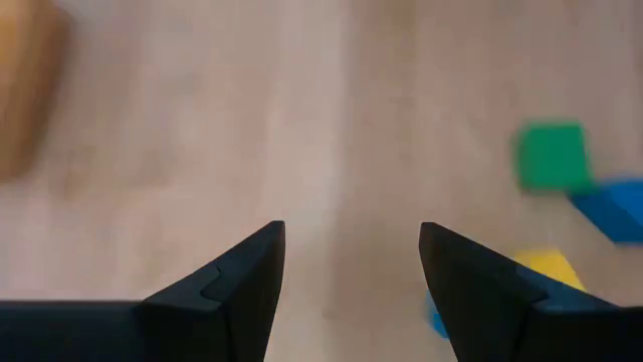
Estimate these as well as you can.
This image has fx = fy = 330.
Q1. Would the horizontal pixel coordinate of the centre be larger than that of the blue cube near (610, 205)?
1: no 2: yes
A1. 1

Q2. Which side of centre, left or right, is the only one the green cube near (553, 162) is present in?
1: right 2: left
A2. 1

